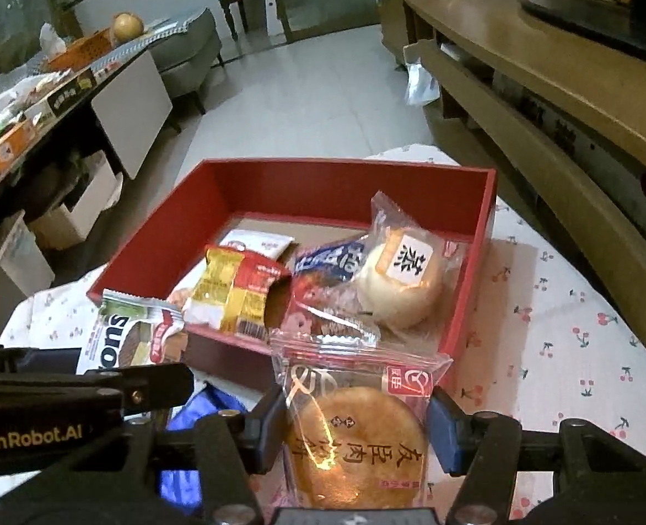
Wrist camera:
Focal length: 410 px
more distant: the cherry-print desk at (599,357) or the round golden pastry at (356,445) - The cherry-print desk
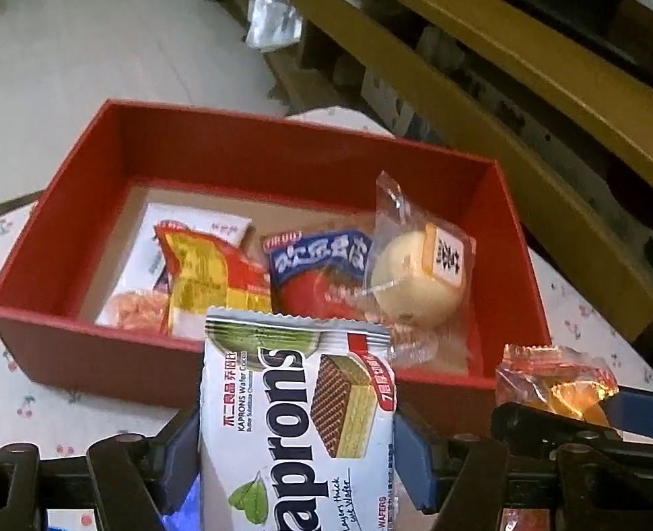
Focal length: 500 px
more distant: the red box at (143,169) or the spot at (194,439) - The red box at (143,169)
